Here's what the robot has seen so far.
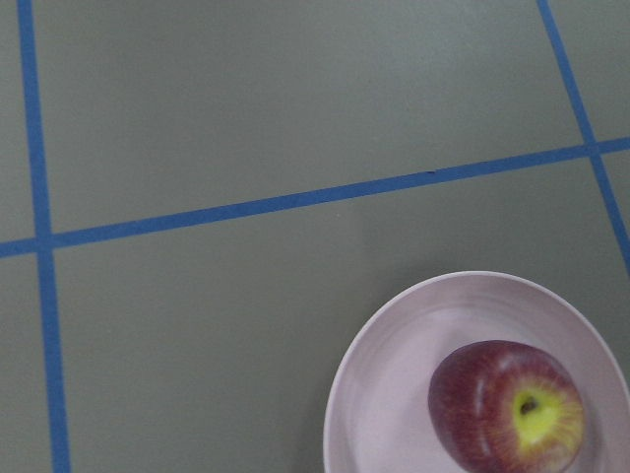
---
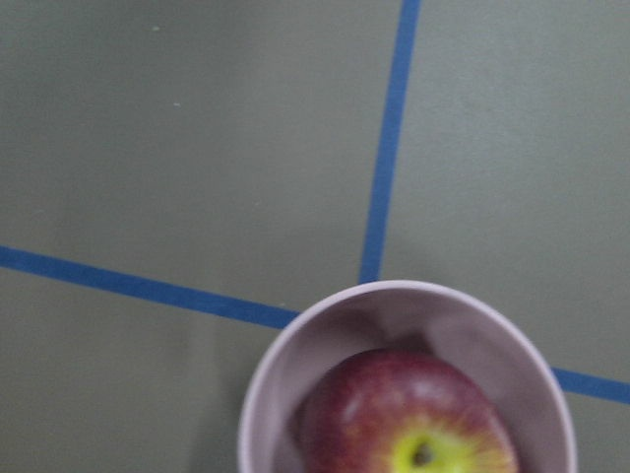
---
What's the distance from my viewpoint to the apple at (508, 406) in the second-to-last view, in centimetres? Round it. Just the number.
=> 24
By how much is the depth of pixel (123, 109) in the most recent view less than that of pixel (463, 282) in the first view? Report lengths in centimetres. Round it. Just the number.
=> 7
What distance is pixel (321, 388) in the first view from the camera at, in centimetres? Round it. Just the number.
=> 30
